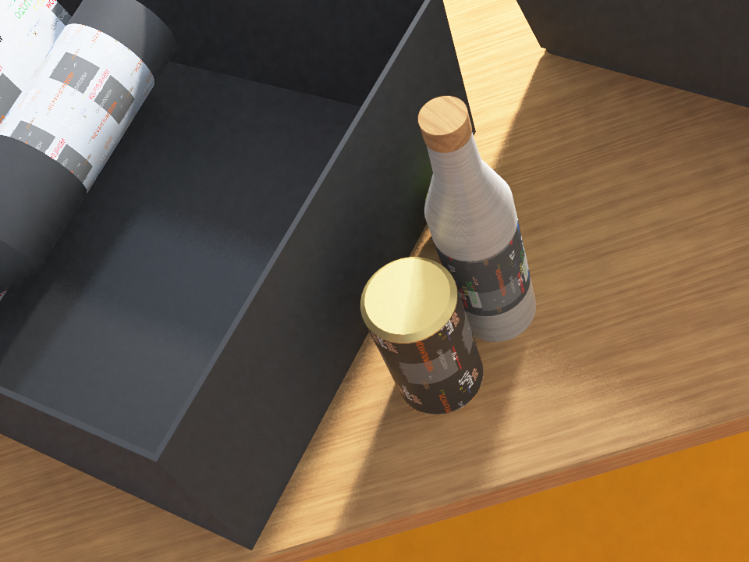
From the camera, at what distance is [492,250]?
705 mm

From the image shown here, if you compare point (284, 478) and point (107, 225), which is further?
point (107, 225)

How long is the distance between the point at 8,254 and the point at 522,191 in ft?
1.36

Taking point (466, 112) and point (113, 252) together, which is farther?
point (113, 252)

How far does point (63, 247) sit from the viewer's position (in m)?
0.96

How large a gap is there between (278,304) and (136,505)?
222mm

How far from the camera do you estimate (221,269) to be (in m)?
0.90

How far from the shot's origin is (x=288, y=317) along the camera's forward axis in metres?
0.72

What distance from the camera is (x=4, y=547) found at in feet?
2.67

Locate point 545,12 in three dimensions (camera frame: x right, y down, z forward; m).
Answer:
(0.139, -0.219, 0.861)

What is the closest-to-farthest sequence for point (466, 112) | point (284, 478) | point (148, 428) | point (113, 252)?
point (466, 112), point (284, 478), point (148, 428), point (113, 252)

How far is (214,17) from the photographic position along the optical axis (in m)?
0.95

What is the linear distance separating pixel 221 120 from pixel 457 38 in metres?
0.23

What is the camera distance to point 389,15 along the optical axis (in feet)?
2.72

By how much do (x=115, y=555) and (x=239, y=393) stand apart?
197 millimetres

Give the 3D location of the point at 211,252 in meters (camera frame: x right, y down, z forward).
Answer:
(-0.141, -0.025, 0.914)

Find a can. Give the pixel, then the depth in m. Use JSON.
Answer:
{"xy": [423, 335], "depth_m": 0.685}

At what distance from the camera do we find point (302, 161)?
94.4cm
